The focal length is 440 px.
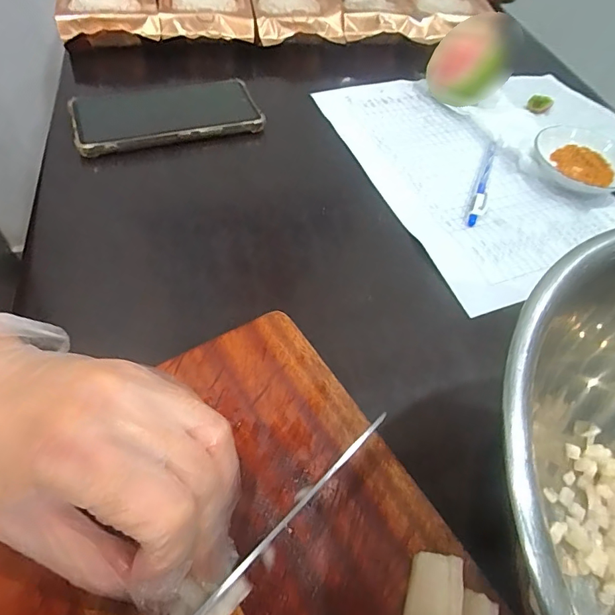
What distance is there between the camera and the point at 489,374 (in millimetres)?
275

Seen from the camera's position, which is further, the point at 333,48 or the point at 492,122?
the point at 333,48

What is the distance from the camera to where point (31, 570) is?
178mm

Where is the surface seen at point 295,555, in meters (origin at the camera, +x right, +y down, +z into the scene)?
(-0.005, 0.107, 0.188)

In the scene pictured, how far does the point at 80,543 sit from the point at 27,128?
37.99 inches

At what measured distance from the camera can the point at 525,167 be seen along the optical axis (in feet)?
1.323

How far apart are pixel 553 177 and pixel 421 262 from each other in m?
0.171

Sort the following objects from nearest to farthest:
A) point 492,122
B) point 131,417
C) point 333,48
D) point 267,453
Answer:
1. point 131,417
2. point 267,453
3. point 492,122
4. point 333,48

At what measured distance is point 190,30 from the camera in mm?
464

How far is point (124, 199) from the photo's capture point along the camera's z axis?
14.55 inches

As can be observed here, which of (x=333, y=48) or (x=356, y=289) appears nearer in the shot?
(x=356, y=289)

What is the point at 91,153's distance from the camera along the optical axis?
361 mm

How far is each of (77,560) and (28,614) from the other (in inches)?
1.75

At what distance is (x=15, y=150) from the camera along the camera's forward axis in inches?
34.93

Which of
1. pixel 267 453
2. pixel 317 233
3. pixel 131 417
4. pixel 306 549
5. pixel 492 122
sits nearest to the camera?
pixel 131 417

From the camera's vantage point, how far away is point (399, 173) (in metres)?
0.387

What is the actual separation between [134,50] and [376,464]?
0.497 metres

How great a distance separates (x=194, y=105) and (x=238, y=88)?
1.90 inches

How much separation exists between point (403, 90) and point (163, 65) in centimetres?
26.3

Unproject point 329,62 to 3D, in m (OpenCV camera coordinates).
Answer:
(0.025, -0.284, 0.508)

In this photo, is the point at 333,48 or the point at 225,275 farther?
the point at 333,48

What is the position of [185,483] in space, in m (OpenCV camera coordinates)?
(-0.041, 0.060, 0.148)

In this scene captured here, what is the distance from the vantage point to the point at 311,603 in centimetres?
17.9
